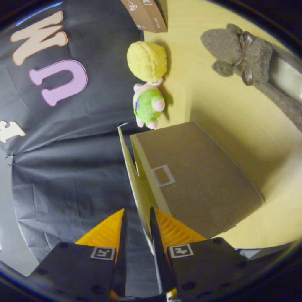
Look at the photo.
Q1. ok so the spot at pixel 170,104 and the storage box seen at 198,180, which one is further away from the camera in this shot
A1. The spot at pixel 170,104 is further away.

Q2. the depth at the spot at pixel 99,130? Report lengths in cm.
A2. Close to 96.1 centimetres.

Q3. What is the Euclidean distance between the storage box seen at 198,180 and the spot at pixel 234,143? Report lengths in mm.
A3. Around 150 millimetres, point to point.

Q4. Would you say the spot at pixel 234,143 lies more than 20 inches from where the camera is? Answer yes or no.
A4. No.

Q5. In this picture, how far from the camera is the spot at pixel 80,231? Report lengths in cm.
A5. 72.9 centimetres, roughly.

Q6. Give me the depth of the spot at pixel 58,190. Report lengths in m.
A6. Around 0.808 metres.

